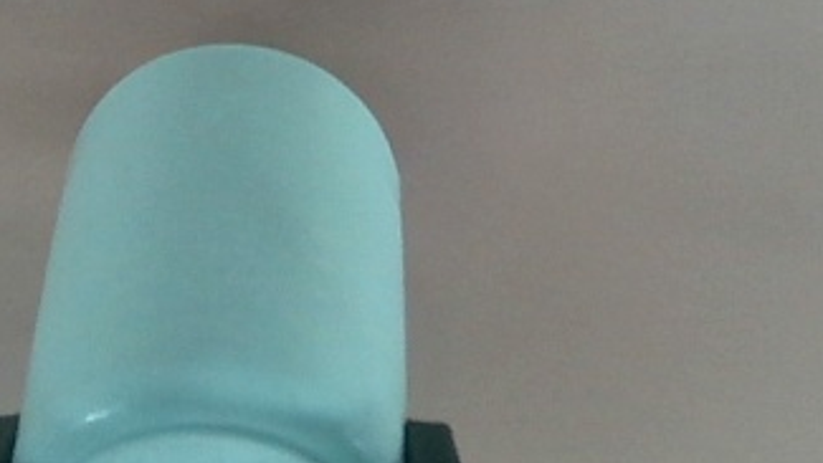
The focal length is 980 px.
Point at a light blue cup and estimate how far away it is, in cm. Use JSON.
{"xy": [208, 451], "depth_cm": 12.5}
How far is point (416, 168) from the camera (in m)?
0.382
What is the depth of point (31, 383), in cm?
14.4
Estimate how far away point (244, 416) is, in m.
0.125
